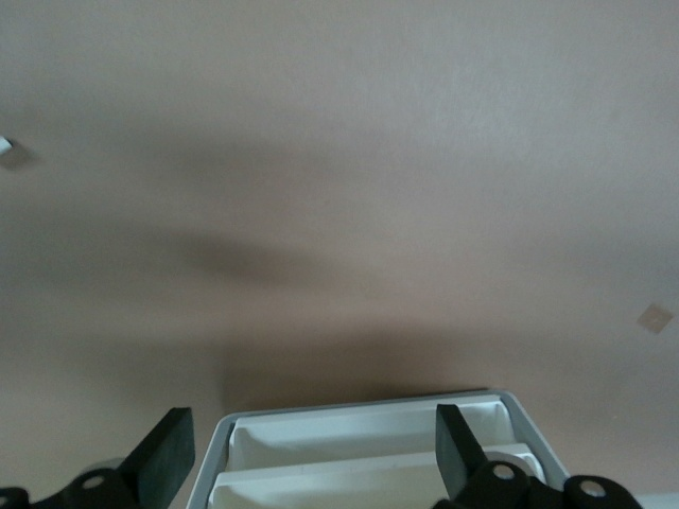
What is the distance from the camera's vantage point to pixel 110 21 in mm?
286

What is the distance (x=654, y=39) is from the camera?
30.9 centimetres

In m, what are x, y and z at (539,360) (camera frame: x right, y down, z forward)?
(0.191, 0.098, 0.398)

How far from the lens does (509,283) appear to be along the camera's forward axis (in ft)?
1.211

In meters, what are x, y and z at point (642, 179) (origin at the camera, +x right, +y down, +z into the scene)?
(0.253, -0.067, 0.344)

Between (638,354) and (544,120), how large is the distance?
25.4 cm

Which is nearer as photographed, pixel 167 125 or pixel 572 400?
pixel 167 125

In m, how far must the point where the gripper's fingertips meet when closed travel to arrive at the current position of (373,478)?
0.197

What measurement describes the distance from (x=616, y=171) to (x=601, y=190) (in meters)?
0.019

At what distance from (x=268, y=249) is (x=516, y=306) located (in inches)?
9.05

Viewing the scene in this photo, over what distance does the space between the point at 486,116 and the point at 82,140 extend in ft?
1.024

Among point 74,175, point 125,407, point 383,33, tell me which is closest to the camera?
point 383,33

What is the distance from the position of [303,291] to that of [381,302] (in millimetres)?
70

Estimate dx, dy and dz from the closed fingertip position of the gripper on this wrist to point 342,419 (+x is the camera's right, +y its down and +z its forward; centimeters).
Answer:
(1.0, 8.7, 21.8)

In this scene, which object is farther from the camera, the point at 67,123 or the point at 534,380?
the point at 534,380

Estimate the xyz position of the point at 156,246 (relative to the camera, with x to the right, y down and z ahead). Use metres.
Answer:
(-0.155, -0.010, 0.341)

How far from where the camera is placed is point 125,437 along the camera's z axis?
0.403 meters

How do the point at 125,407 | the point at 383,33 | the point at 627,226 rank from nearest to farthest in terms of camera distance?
1. the point at 383,33
2. the point at 627,226
3. the point at 125,407

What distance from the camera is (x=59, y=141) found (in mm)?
310

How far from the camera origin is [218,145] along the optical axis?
1.041 ft

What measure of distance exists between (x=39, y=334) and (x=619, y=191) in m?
0.519

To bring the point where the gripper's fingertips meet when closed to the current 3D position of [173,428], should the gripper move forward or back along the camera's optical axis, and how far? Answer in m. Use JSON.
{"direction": "back", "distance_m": 0.032}

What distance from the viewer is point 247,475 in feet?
1.074

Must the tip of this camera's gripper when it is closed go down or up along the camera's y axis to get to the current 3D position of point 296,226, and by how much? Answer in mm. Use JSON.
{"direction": "up", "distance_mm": 89}

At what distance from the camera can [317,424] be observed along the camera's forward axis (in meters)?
0.383

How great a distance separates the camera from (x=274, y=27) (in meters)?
0.293
